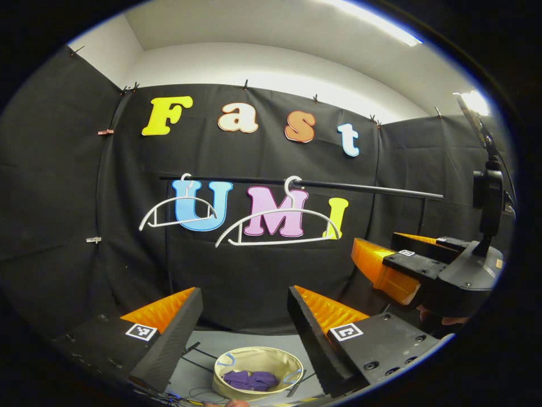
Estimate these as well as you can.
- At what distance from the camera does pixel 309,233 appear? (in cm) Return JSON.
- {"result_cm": 106.4}
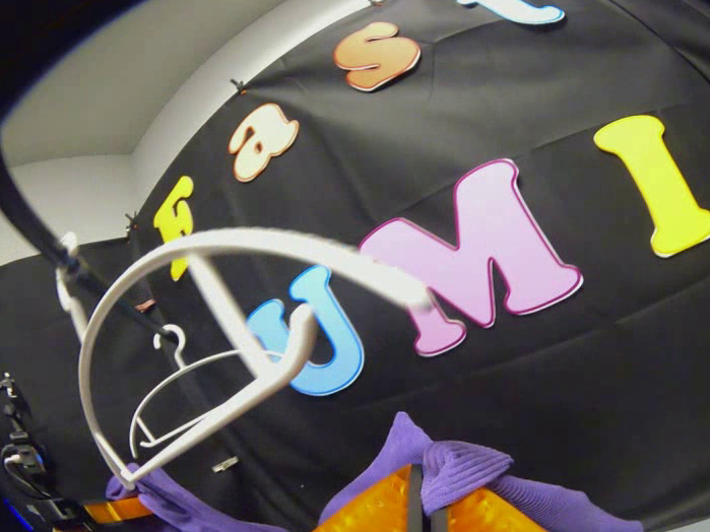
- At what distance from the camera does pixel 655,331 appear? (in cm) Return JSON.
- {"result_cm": 37.1}
